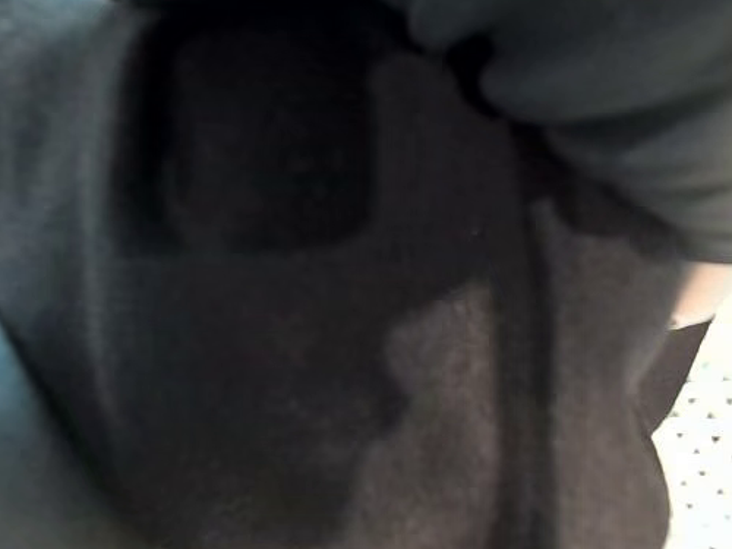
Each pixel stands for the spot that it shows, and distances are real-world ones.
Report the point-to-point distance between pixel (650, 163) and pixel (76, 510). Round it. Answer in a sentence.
The real-world distance between pixel (650, 163) and pixel (76, 510) is approximately 9 cm.

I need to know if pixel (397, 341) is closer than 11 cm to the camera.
Yes.

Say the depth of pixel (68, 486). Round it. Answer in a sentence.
From the lens, pixel (68, 486) is about 6 cm away.

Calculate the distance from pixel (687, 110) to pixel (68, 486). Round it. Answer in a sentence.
The segment joining pixel (687, 110) and pixel (68, 486) has a length of 9 cm.

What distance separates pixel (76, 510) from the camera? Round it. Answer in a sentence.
The depth of pixel (76, 510) is 6 cm.

